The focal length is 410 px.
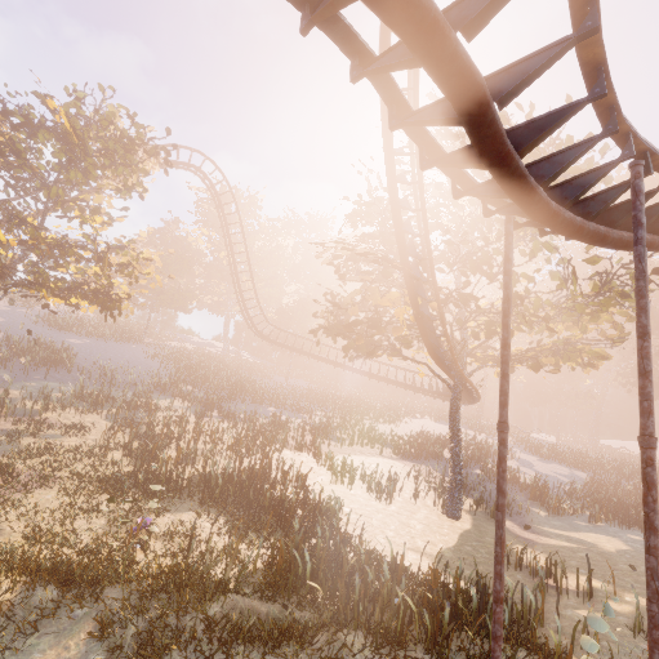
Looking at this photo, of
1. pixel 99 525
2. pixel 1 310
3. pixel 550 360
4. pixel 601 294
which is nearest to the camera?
pixel 99 525

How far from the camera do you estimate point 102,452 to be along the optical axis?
61.5ft

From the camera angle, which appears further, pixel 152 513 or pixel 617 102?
pixel 152 513

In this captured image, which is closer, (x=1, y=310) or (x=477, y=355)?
(x=477, y=355)

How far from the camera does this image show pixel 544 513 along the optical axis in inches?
893

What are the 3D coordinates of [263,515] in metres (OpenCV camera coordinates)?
(-2.41, 6.97, 15.67)

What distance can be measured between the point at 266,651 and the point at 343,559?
374cm

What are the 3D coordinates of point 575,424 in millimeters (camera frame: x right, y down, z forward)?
(45943, 17793, 74421)

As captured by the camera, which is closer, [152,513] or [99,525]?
[99,525]

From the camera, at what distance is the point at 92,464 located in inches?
664

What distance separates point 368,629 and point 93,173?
2087cm

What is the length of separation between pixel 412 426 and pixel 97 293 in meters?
32.2

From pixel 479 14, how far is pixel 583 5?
4.38ft

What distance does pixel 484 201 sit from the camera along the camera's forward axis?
7.08m

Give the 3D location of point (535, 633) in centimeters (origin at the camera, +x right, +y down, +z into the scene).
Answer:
(475, 698, 927)

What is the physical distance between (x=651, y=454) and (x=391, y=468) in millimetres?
20934

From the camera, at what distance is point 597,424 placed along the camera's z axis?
187 ft

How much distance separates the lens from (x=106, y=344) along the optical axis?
144ft

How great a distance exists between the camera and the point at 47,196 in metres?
19.6

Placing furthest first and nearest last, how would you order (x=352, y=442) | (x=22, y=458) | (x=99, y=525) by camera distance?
(x=352, y=442)
(x=22, y=458)
(x=99, y=525)

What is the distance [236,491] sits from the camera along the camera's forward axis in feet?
55.4

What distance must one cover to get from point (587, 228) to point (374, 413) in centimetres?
4027

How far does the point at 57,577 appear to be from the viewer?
927cm
